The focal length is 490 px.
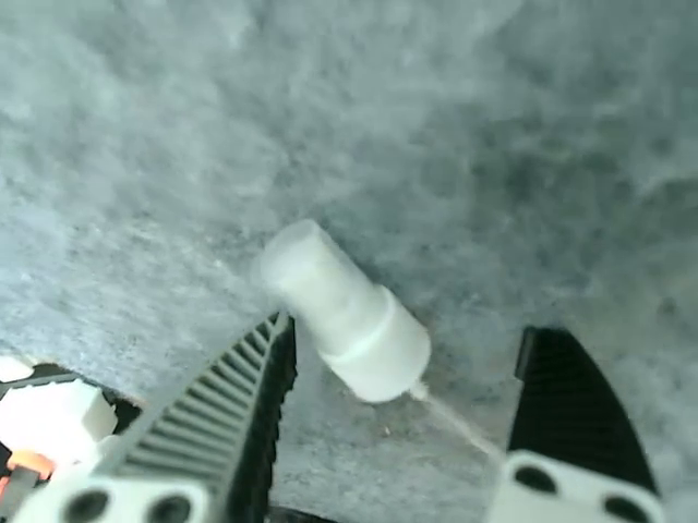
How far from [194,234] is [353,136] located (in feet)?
0.184

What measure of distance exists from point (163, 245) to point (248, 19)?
0.071 m

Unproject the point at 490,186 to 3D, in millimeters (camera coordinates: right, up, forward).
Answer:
(27, 15, 95)

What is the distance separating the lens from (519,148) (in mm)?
88

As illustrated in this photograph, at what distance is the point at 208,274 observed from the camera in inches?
5.50

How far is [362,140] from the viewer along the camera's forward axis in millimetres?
96

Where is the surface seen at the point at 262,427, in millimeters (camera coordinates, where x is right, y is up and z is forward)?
(-17, -31, 95)

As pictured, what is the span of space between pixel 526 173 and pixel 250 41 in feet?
0.182

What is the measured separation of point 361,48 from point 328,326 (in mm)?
58

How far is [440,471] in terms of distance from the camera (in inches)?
7.21

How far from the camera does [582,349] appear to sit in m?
0.109

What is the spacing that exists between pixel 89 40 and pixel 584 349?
0.397 feet

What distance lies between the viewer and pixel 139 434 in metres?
0.087

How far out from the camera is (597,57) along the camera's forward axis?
0.074 m

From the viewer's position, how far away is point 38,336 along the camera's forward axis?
19.6 centimetres

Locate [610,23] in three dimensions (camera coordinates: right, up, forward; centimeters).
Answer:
(3.7, 3.5, 7.1)

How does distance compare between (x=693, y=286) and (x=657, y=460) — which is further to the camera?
(x=657, y=460)

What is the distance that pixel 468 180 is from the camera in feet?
0.313

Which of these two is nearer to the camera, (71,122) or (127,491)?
(127,491)

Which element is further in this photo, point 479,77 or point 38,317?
point 38,317

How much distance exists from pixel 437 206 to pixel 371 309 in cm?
2.8

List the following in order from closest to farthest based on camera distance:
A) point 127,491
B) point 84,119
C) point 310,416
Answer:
point 127,491 → point 84,119 → point 310,416

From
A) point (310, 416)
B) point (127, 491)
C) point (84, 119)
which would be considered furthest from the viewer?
point (310, 416)
